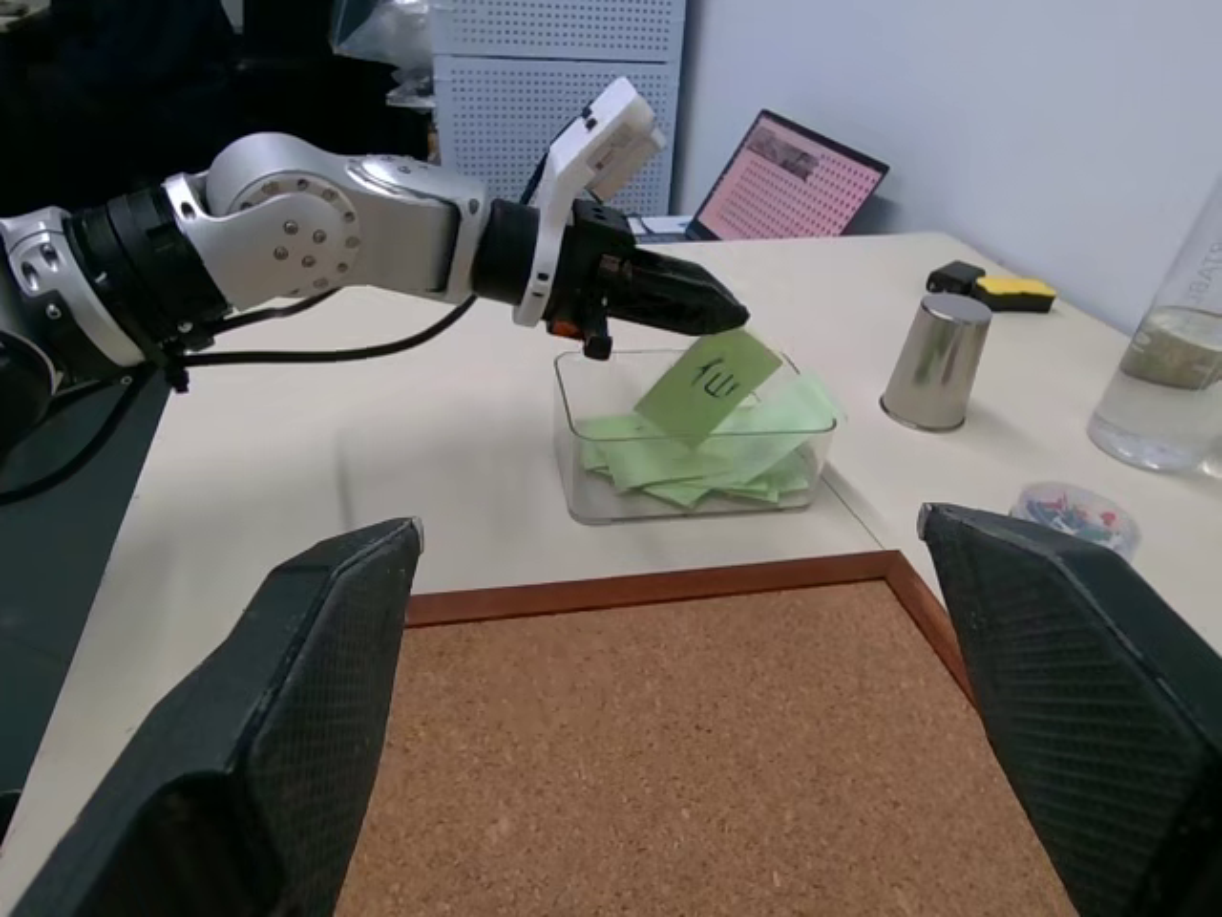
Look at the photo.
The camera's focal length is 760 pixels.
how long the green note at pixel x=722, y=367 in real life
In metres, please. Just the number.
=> 0.072
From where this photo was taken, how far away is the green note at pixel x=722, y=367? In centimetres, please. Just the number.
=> 40.5
